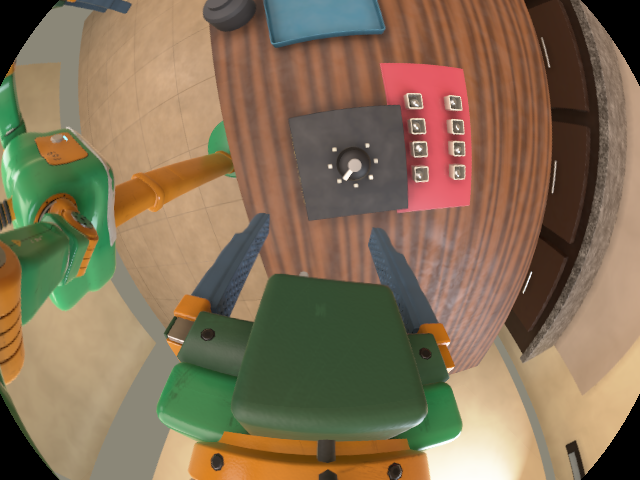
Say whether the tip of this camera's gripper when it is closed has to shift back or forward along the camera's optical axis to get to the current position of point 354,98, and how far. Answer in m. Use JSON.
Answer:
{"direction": "forward", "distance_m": 0.207}

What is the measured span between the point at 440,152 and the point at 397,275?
435 mm

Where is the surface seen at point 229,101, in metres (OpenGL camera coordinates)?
(-0.205, 0.314, -0.384)

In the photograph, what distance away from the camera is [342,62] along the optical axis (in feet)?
1.107

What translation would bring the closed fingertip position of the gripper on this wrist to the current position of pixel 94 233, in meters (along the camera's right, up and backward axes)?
(-0.306, 0.001, -0.005)

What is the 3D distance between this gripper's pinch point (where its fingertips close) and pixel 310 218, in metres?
0.291

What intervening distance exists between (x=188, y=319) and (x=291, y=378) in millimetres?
58

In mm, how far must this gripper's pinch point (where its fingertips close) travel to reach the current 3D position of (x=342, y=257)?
393

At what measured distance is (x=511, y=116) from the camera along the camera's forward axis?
0.332 metres

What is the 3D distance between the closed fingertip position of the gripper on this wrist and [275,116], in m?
0.360

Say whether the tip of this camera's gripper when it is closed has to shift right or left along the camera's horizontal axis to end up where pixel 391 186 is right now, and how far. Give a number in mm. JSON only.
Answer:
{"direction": "right", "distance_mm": 146}

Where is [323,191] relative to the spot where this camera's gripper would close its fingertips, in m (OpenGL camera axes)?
(0.007, 0.090, -0.259)

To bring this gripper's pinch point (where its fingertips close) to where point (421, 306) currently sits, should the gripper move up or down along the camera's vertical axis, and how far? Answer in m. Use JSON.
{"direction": "down", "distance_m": 0.039}

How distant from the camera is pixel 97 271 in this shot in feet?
0.874

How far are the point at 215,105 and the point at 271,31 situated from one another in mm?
1064

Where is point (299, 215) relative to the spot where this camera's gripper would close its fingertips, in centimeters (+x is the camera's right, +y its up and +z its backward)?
(-4.9, 5.0, -33.8)

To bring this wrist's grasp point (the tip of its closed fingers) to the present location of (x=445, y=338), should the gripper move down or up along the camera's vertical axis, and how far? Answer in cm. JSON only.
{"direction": "down", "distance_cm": 4.9}

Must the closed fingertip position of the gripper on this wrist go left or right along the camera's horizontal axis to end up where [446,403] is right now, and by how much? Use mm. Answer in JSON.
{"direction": "right", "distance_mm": 34}

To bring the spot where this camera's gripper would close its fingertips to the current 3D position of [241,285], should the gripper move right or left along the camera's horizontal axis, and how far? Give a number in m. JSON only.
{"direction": "left", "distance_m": 0.042}

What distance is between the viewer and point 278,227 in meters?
0.524
